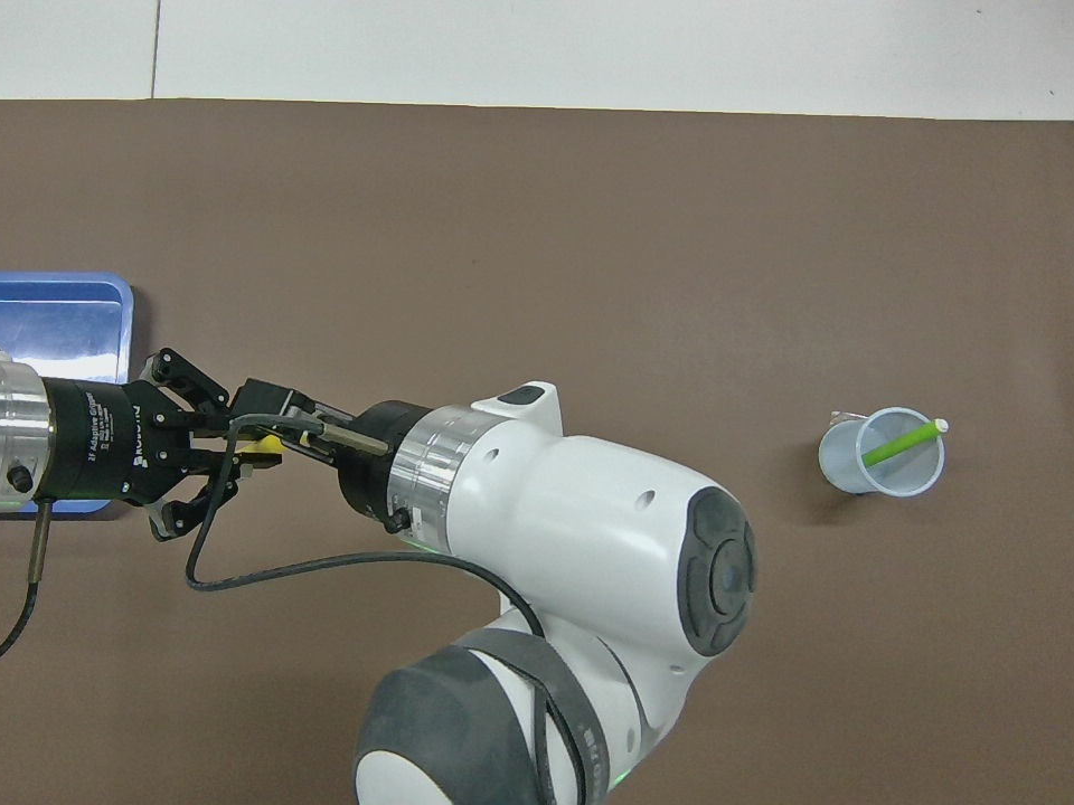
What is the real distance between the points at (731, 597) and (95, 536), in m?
0.743
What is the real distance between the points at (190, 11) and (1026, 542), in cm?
116.3
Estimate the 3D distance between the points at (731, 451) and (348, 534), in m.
0.447
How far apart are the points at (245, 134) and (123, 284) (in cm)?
23.3
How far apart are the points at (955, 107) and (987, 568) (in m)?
0.553
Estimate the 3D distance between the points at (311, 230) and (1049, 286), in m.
0.880
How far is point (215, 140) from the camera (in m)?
0.927
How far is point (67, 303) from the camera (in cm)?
88.3
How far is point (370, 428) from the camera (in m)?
0.453
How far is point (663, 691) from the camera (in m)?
0.358
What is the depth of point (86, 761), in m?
0.813
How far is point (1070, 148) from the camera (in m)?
0.934
